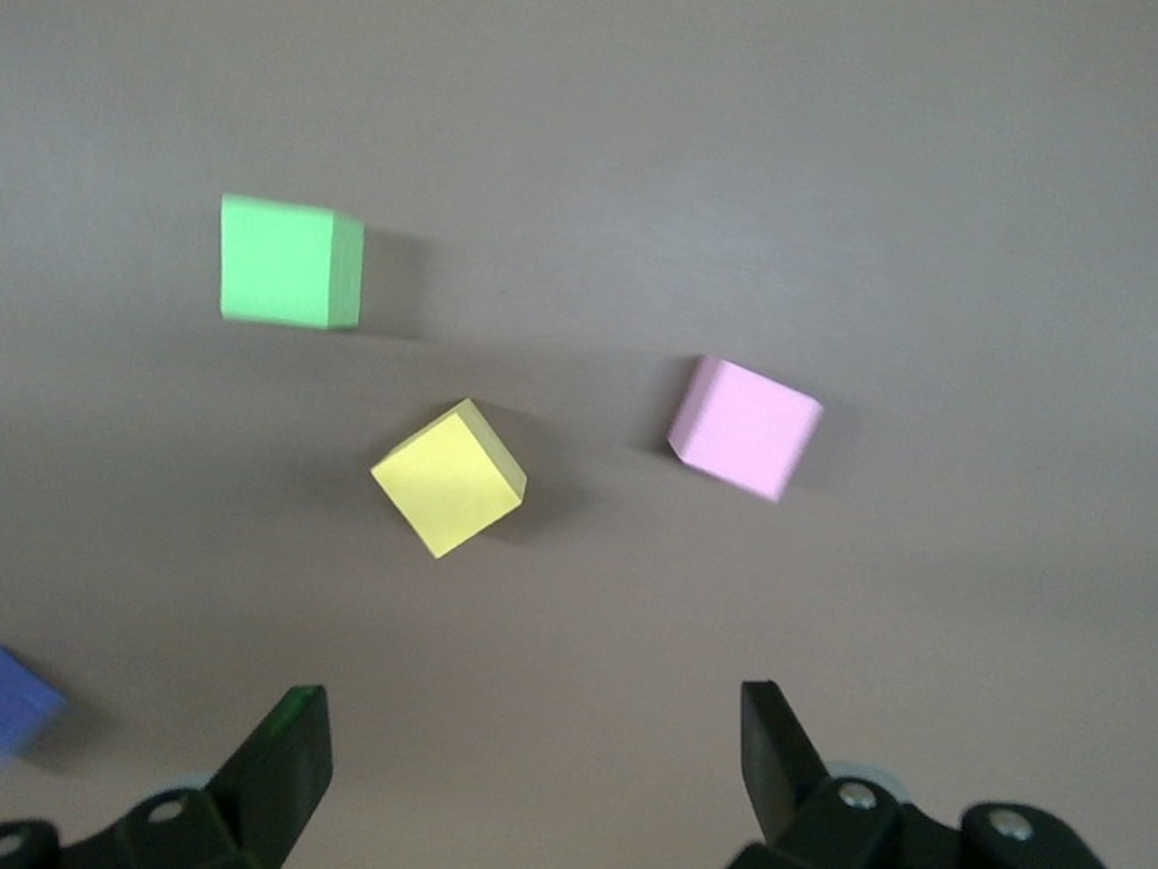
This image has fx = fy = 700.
What distance separates the yellow block at (453, 478) from the camera in mm? Roughly is fine.
394

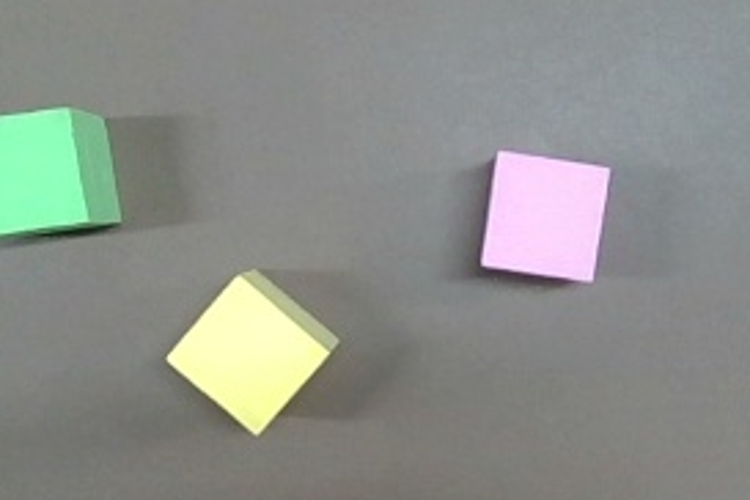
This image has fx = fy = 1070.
What distance separates the green block at (39, 168) from the camera in mm? Roughly is fine.
546

